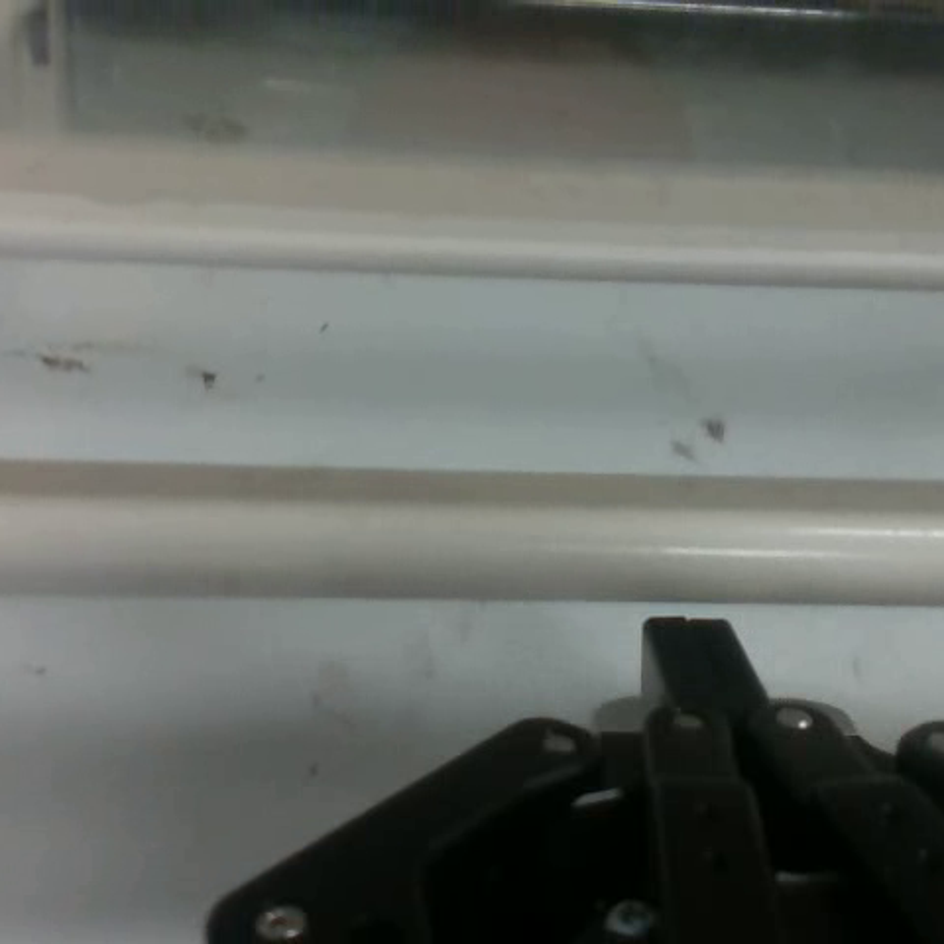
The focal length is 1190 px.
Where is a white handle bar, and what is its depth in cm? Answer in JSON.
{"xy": [354, 549], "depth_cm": 16.3}
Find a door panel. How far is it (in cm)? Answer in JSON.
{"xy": [453, 374], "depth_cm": 30.7}
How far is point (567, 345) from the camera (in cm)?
31.4
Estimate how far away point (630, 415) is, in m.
0.302
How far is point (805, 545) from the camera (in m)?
0.168
